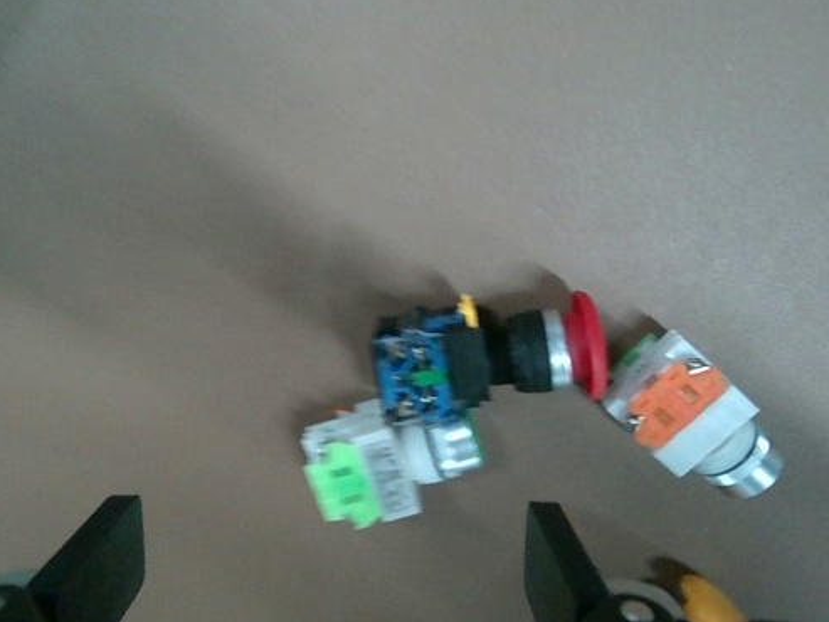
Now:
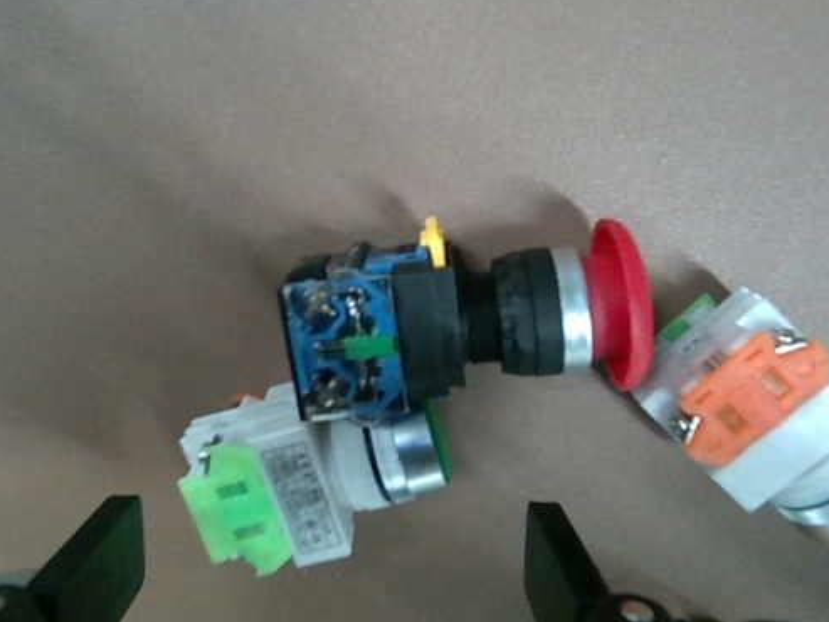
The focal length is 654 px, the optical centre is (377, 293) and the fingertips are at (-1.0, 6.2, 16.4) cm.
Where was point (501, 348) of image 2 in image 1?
[512, 376]
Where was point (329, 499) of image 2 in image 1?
[404, 476]
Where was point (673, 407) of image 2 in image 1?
[626, 410]
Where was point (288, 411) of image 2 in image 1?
[375, 419]
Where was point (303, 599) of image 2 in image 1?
[388, 544]
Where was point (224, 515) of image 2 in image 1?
[334, 489]
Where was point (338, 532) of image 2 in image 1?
[411, 498]
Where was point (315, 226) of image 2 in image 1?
[386, 295]
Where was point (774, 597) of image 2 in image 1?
[705, 535]
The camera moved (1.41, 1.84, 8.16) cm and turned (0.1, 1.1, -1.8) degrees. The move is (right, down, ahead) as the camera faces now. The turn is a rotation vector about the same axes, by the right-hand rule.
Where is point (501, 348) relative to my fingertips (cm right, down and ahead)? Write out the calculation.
Match in image 1: (512, 376)
Lens distortion: small
Corrected for the turn = (512, 376) rotated by (-0.1, -1.1, 1.8) degrees = (496, 381)
Disparity in y = 381 - 348 = 33 px
Pixels from centre = 381 - 293 = 88 px
Depth = (focal length * move down - pixels from centre * move ahead) / disparity = (654 * 1.84 - 88 * 8.16) / 33 = (1203.36 - 718.08) / 33 = 485.28 / 33 = 14.7 cm
Right of the camera = (x - centre x) * depth / focal length = (501 - 377) * 14.7 / 654 = 2.8 cm
Down from the camera = (y - centre y) * depth / focal length = (348 - 293) * 14.7 / 654 = 1.2 cm
From the fingertips = (right, down, depth) - fingertips = (2.8, 1.2, 14.7) - (-1.0, 6.2, 16.4) = (3.8, -5.0, -1.7) cm
Would the fingertips close on that exact spot? no
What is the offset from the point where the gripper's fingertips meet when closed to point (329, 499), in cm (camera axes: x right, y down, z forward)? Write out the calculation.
Match in image 1: (404, 476)
Lens distortion: small
Corrected for the turn = (404, 476) rotated by (-0.1, -1.1, 1.8) degrees = (386, 478)
Disparity in x = 386 - 329 = 57 px
Pixels from centre = 386 - 377 = 9 px
Depth = (focal length * move right - pixels from centre * move ahead) / disparity = (654 * 1.41 - 9 * 8.16) / 57 = (922.14 - 73.44) / 57 = 848.7 / 57 = 14.9 cm
Right of the camera = (x - centre x) * depth / focal length = (329 - 377) * 14.9 / 654 = -1.1 cm
Down from the camera = (y - centre y) * depth / focal length = (499 - 293) * 14.9 / 654 = 4.7 cm
From the fingertips = (right, down, depth) - fingertips = (-1.1, 4.7, 14.9) - (-1.0, 6.2, 16.4) = (-0.1, -1.5, -1.5) cm
Would the fingertips close on that exact spot? maybe
